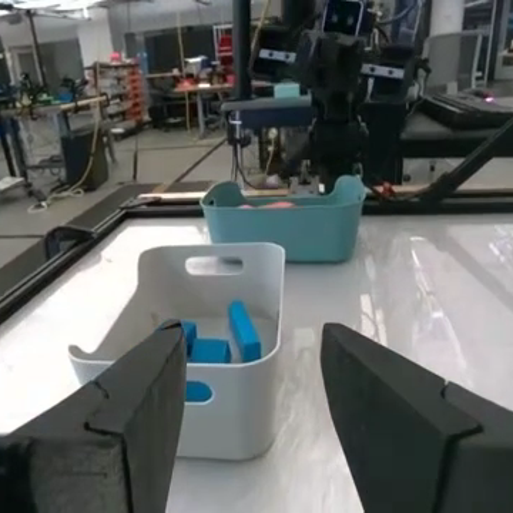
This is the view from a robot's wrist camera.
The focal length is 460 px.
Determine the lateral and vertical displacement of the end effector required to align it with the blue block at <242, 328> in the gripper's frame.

Aligning the claw with the blue block at <242, 328> in the gripper's frame takes 14 mm right and 133 mm down.

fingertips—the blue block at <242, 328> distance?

The fingertips are 288 mm from the blue block at <242, 328>.

